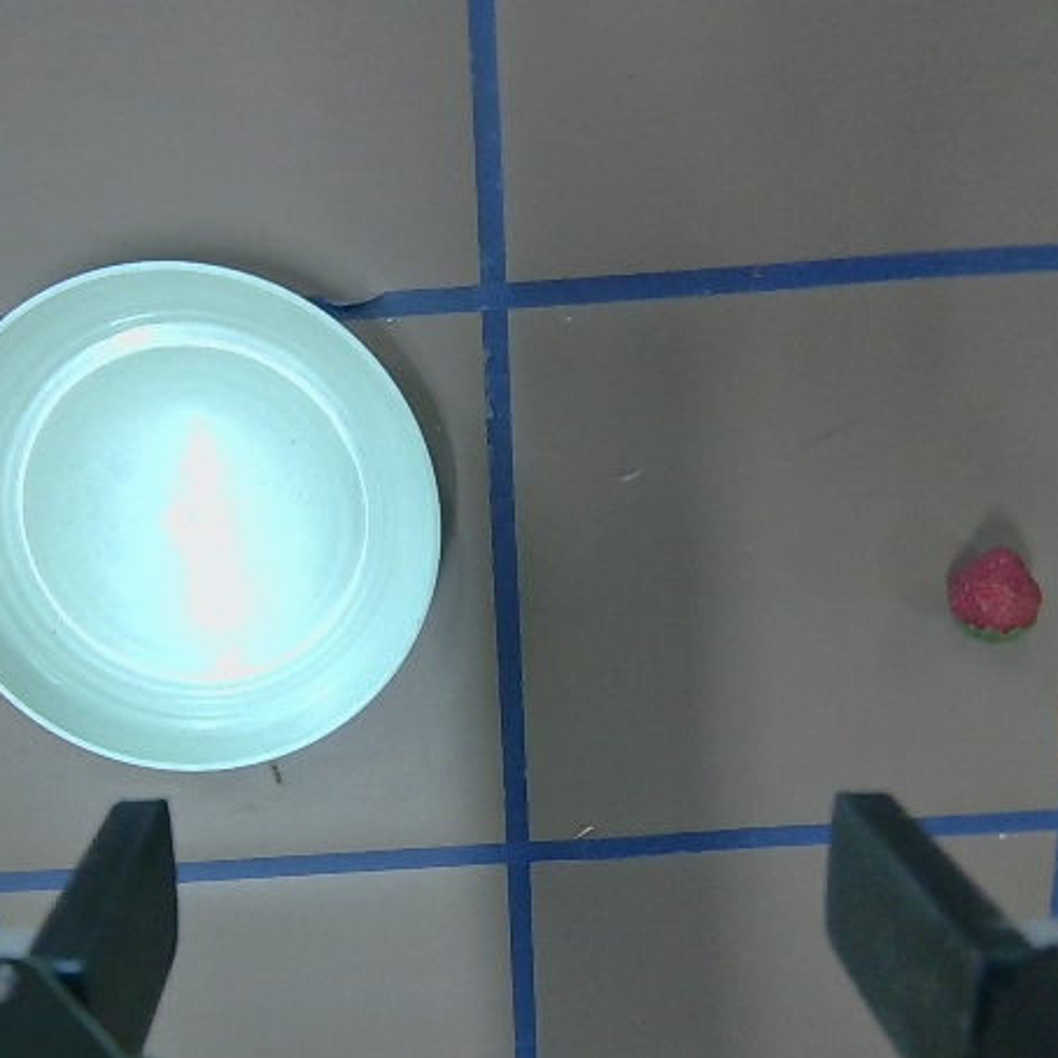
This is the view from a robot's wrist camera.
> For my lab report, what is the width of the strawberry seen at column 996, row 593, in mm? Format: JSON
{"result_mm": 30}
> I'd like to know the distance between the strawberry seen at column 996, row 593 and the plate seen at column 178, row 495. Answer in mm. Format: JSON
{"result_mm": 318}
